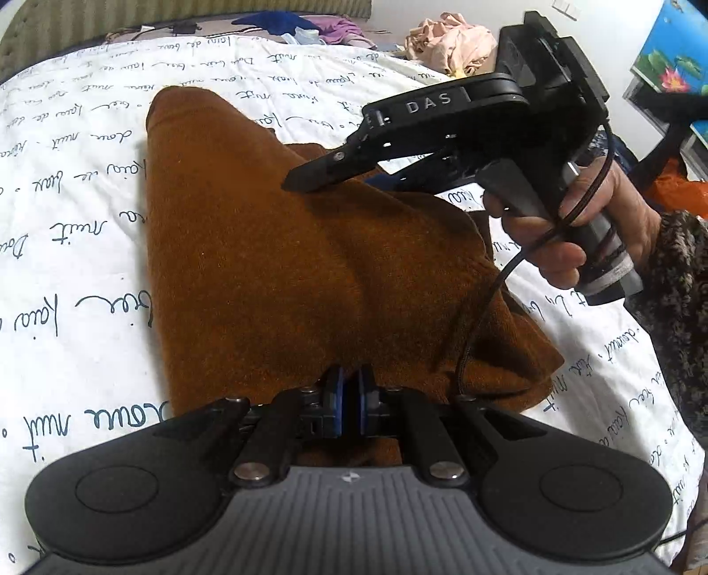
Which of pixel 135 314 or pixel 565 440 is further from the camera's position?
pixel 135 314

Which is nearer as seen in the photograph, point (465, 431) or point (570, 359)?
point (465, 431)

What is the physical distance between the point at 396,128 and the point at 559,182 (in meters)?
0.10

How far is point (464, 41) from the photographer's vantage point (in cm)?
76.7

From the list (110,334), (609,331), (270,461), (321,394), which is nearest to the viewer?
(270,461)

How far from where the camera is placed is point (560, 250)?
15.4 centimetres

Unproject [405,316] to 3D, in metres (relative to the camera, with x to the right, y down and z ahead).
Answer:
(0.026, 0.010, 0.157)

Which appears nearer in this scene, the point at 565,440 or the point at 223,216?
the point at 565,440

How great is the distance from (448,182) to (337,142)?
15.4 centimetres

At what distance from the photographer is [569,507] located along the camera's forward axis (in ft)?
0.14

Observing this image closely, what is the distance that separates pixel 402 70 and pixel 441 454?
0.64 meters

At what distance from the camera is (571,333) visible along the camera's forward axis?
240 mm

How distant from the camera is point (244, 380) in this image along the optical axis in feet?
0.43

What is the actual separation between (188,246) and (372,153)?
0.10 meters

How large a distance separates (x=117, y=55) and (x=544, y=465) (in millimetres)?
624

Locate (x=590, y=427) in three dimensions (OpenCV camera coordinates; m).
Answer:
(0.182, 0.100, 0.188)

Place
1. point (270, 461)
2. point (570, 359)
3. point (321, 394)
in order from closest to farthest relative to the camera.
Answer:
point (270, 461), point (321, 394), point (570, 359)

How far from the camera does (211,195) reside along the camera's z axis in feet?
0.54

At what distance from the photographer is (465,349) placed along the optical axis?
0.514ft

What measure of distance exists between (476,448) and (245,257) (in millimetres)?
127

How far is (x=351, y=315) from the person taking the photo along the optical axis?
0.506 feet

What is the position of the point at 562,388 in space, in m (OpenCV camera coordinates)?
(0.156, 0.068, 0.202)

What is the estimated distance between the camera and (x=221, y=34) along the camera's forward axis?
26.83 inches
